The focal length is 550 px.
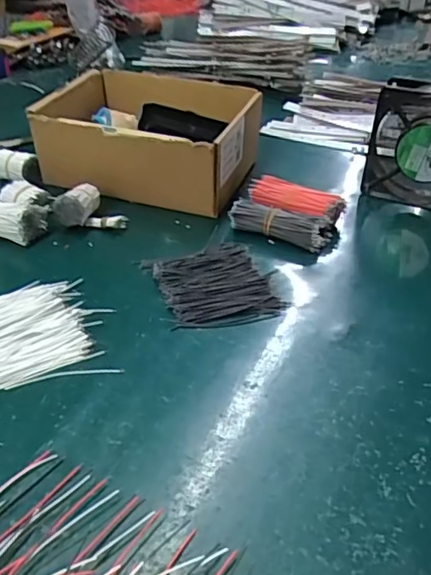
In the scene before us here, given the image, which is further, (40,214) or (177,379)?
(40,214)

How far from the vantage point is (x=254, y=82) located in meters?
1.032

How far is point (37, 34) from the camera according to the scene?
116.3 cm

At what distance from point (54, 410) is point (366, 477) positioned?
8.15 inches

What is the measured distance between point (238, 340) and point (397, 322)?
13.3 centimetres

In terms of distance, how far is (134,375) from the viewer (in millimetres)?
397

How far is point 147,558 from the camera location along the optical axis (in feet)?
0.936

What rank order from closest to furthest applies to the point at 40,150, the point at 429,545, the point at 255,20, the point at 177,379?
1. the point at 429,545
2. the point at 177,379
3. the point at 40,150
4. the point at 255,20

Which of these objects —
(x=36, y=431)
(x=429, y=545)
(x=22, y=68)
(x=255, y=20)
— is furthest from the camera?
(x=255, y=20)

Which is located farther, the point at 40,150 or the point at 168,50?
the point at 168,50

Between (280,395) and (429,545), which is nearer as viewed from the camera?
(429,545)

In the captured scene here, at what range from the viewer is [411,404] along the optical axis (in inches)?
14.80

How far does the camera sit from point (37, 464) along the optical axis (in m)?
0.330

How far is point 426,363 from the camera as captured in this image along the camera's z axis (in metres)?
0.409

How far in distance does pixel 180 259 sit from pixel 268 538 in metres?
0.271

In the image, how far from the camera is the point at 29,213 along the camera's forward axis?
0.535 metres

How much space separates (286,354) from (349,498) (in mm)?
123

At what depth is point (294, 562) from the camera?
284mm

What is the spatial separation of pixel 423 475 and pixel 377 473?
0.027m

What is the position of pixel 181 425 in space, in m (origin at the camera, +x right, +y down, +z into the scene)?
(-0.022, 0.091, 0.359)

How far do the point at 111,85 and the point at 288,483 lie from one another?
0.588 metres

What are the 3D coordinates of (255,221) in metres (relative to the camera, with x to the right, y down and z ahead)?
(0.040, -0.066, 0.552)

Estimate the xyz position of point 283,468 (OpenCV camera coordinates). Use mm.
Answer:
(42, 111, 333)
